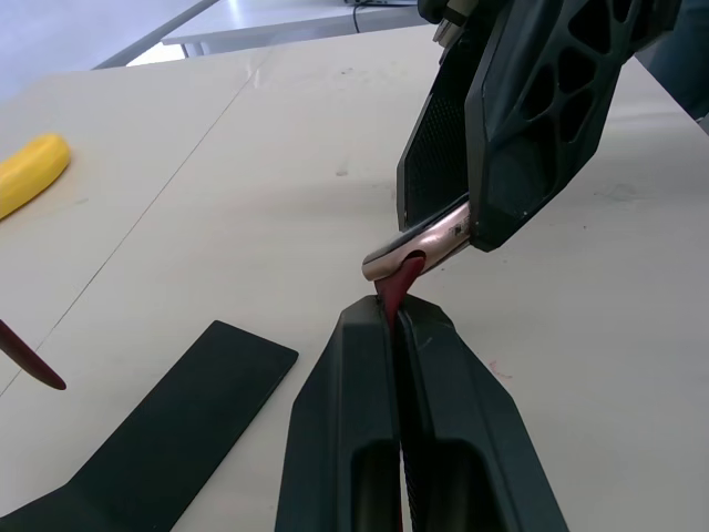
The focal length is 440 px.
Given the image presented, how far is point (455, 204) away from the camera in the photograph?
0.302ft

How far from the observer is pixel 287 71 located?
1.836 feet

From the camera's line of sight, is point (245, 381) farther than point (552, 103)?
Yes

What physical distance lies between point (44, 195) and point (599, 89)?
46.3cm

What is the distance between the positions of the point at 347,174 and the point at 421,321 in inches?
10.81

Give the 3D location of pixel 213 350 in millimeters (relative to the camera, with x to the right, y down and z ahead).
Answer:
(-70, 43, 223)

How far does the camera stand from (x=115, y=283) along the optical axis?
28.7cm

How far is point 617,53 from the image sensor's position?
89mm

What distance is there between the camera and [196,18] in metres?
0.99

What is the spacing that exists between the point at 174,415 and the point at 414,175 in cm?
15.2

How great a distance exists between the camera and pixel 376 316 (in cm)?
8.1

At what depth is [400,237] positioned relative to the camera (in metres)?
0.09

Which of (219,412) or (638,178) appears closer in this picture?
(219,412)

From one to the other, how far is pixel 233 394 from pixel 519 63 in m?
0.18

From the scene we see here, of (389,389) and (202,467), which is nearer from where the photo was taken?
(389,389)

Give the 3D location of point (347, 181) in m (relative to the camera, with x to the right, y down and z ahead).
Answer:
(-0.002, -0.065, 0.331)

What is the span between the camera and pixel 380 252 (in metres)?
0.09

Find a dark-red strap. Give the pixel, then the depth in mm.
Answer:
(397,287), 86 mm
